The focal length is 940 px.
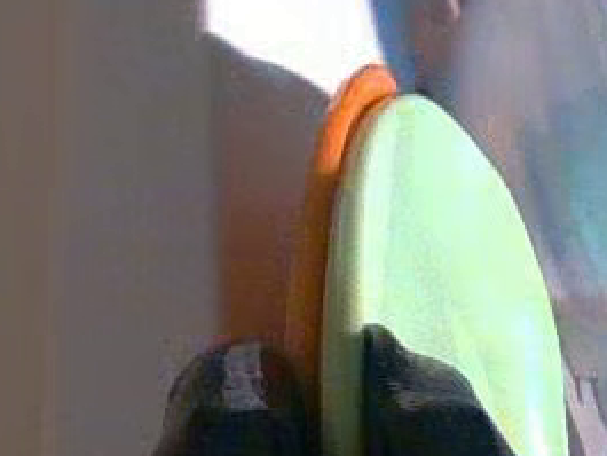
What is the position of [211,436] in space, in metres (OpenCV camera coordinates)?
(-0.007, 0.017, 0.072)

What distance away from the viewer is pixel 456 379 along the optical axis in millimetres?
82

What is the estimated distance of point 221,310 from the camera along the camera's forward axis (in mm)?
145

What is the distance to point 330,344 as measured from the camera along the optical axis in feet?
0.28

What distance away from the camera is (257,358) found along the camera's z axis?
0.278 ft

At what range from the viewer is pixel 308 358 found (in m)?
0.09

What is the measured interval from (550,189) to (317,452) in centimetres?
20.2

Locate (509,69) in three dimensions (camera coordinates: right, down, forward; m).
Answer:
(0.060, -0.045, 0.276)

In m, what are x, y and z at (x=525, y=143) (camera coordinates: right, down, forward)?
(0.063, -0.023, 0.270)

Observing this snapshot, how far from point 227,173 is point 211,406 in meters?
0.09

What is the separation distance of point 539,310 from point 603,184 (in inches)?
1.69

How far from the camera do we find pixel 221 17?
175 mm

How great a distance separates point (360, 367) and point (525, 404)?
0.495 ft

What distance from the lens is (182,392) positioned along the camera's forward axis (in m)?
0.08

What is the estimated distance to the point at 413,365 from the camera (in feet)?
0.27

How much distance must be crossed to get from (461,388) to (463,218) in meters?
0.12

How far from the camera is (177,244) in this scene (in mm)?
154
